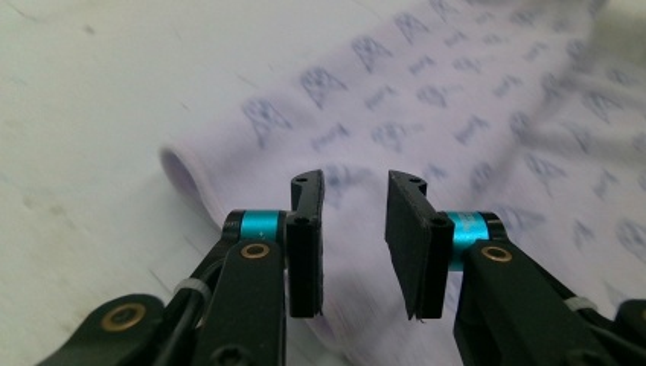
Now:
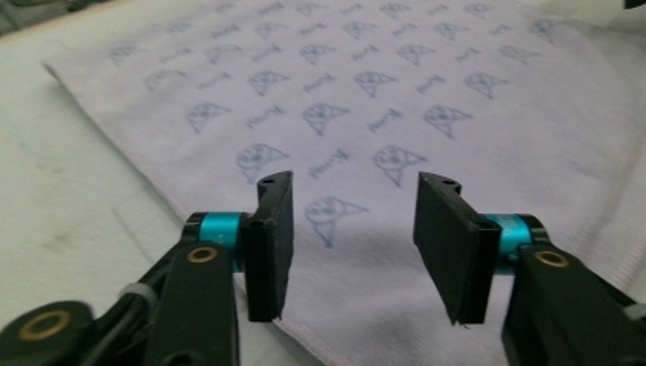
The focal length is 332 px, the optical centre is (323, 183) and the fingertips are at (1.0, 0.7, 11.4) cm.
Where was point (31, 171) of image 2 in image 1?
[16, 209]
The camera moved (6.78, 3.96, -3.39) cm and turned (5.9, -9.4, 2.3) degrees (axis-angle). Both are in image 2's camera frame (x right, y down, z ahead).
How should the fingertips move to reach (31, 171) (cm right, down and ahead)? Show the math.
In image 1: (16, 209)
Lens distortion: small
Without the rotation = (16, 209) rotated by (-5.9, 9.4, -2.3) degrees = (103, 249)
Shift in y = 249 - 171 = 78 px
Pixels from centre = 249 - 183 = 66 px
Depth = (focal length * move down - pixels from centre * move ahead) / shift = (332 * 3.96 - 66 * (-3.39)) / 78 = (1314.72 - (-223.74)) / 78 = 1538.46 / 78 = 19.7 cm
Right of the camera ~ -17.6 cm
Down from the camera ~ -0.7 cm
Offset = (right, down, depth) - fingertips = (-17.6, -0.7, 19.7) - (1.0, 0.7, 11.4) = (-18.6, -1.4, 8.3) cm
Between the fingers? no
